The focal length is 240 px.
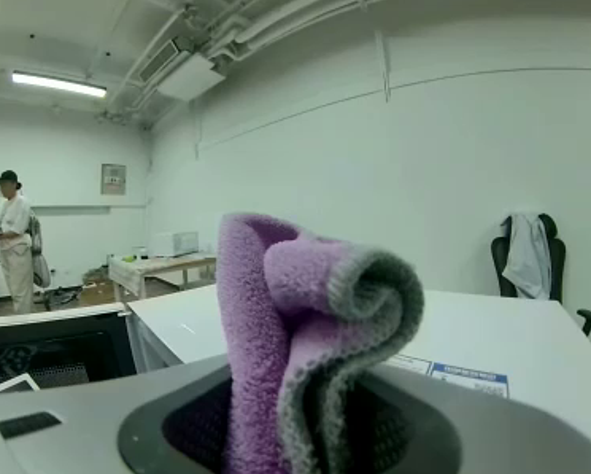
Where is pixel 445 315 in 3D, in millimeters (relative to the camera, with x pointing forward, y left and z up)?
(202, -144, -75)

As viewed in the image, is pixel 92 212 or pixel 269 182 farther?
pixel 92 212

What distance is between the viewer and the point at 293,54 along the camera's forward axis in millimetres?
2198

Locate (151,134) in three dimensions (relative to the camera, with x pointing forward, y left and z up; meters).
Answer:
(4.253, 2.911, 2.076)

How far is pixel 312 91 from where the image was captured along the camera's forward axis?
2094mm

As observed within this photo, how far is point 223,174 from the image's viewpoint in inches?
114.50

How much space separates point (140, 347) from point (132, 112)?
483.6 centimetres

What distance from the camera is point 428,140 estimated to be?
1.54m

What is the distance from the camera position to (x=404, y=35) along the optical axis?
1537 mm

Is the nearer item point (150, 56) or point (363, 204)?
point (363, 204)

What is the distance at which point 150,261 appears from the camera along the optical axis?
2.14 metres

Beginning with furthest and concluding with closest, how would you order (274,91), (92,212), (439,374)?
(92,212) → (274,91) → (439,374)

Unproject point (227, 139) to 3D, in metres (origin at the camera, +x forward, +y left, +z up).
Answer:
(2.834, 0.845, 1.222)

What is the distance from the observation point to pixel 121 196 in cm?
386.5

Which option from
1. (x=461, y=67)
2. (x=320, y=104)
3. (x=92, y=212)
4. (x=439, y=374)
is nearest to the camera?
(x=439, y=374)

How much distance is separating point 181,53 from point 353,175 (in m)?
2.24

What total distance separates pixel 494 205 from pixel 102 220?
5253mm

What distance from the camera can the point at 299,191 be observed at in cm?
222.9

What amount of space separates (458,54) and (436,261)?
1558mm

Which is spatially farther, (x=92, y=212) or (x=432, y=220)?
(x=92, y=212)

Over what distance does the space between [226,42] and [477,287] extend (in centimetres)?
301.1

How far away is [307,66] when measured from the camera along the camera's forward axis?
6.914 ft

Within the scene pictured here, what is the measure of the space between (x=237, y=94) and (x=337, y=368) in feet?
10.82
